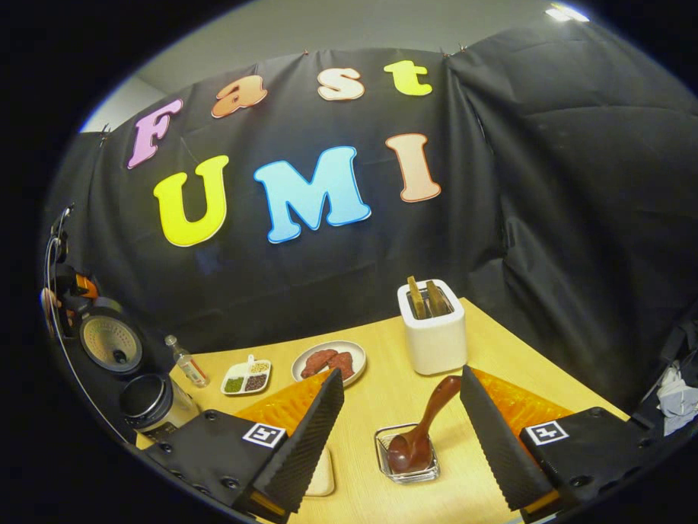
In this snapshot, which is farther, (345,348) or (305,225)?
(305,225)

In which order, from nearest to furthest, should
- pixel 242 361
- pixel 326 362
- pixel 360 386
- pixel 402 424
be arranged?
pixel 402 424
pixel 360 386
pixel 326 362
pixel 242 361

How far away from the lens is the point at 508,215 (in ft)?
2.75

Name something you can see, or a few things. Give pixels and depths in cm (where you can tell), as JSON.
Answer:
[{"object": "wooden spoon", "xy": [420, 429], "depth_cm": 23.0}, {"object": "small chopstick holder", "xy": [436, 340], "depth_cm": 42.8}, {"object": "small bottle", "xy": [185, 362]}, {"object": "wooden table", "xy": [513, 356], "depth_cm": 41.0}, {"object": "divided condiment dish", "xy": [245, 378], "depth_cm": 58.7}, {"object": "open rice cooker", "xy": [111, 342]}]

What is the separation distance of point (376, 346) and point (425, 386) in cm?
22.5

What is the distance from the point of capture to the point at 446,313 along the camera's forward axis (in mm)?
441

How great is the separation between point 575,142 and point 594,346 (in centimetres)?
83.0

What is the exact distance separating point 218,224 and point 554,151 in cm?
122.3

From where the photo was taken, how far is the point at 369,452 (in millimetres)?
293

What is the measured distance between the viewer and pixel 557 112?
1.395 ft

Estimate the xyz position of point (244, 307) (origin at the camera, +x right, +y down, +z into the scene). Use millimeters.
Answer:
(-411, 189, 873)

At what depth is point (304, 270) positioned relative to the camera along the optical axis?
34.64 inches

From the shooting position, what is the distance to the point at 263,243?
0.85m

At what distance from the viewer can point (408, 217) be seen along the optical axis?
899 mm

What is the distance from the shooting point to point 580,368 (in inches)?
19.98

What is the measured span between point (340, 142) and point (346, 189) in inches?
8.44

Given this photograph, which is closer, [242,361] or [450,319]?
[450,319]

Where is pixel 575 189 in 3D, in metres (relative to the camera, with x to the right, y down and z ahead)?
(0.710, -0.290, 0.499)
